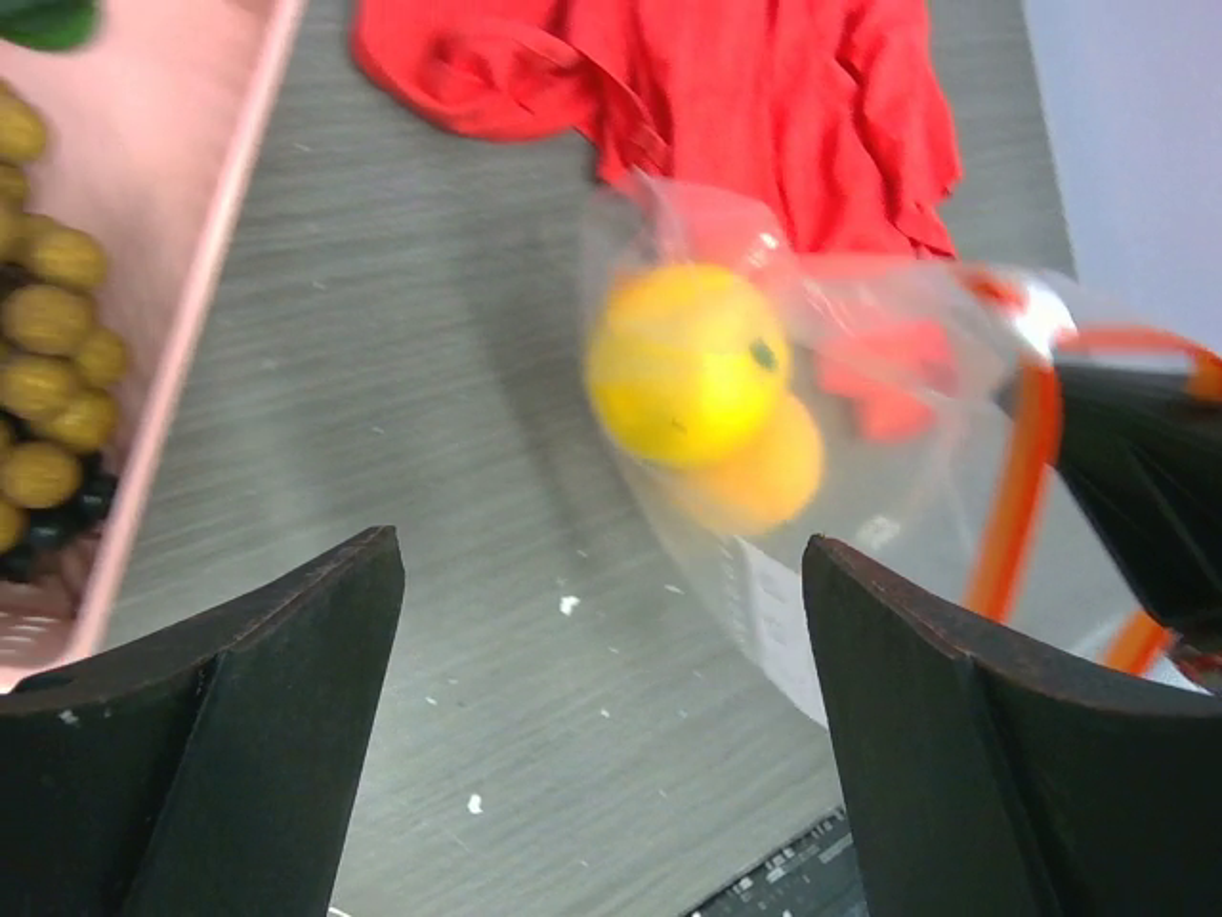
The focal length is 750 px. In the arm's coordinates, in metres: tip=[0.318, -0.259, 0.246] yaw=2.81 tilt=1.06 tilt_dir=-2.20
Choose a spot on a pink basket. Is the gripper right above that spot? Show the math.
Pink basket: pixel (155, 113)
Where the gripper would land: (373, 541)
Offset right in the image ≈ -0.099 m
Offset up in the image ≈ 0.175 m
Image right, in the arm's axes = (cos(yaw), sin(yaw)) = (cos(2.81), sin(2.81)) = (-0.946, 0.326)
Image up, in the arm's axes = (-sin(yaw), cos(yaw)) = (-0.326, -0.946)
Move = offset right × image right + offset up × image up = -0.099 × (-0.946, 0.326) + 0.175 × (-0.326, -0.946) = (0.037, -0.198) m
Goal = tip + move = (0.318, -0.259) + (0.037, -0.198) = (0.355, -0.457) m
Length of the move = √(0.037² + (-0.198)²) = 0.201 m
Lined up (within 0.02 m)? 0.201 ≥ 0.02, so no
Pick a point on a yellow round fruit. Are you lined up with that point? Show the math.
Yellow round fruit: pixel (690, 358)
Where the gripper would land: (373, 541)
Offset right in the image ≈ 0.083 m
Offset up in the image ≈ 0.069 m
Image right, in the arm's axes = (cos(yaw), sin(yaw)) = (cos(2.81), sin(2.81)) = (-0.946, 0.326)
Image up, in the arm's axes = (-sin(yaw), cos(yaw)) = (-0.326, -0.946)
Move = offset right × image right + offset up × image up = 0.083 × (-0.946, 0.326) + 0.069 × (-0.326, -0.946) = (-0.101, -0.038) m
Goal = tip + move = (0.318, -0.259) + (-0.101, -0.038) = (0.217, -0.297) m
Length of the move = √((-0.101)² + (-0.038)²) = 0.108 m
Lined up (within 0.02 m)? 0.108 ≥ 0.02, so no
